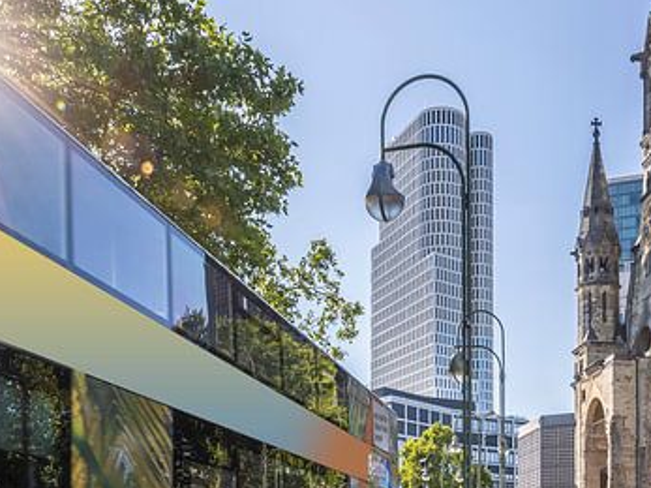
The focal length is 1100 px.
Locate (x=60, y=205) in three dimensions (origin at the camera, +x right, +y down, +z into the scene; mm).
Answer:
(-1916, -280, 7820)

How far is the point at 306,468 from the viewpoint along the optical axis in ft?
44.2

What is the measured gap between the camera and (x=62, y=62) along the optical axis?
1638 cm

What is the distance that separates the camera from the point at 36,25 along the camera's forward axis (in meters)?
16.3

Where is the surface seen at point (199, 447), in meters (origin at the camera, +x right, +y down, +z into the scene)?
(-1.13, 1.83, 9.76)

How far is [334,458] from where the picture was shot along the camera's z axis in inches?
610

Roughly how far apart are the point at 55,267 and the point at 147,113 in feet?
30.4

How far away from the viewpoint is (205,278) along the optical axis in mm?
10967

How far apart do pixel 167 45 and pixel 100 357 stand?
10.5m

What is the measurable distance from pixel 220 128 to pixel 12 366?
1184 centimetres

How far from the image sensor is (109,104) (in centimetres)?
1697

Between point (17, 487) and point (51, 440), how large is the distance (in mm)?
482

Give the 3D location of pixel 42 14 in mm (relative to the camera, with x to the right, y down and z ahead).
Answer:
(-4421, -3586, 16915)

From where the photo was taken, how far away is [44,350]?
691 centimetres

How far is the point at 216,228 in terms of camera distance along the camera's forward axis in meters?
18.1

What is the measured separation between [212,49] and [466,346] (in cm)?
762

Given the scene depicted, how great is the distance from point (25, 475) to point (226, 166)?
11747 mm

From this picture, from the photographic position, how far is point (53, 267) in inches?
295
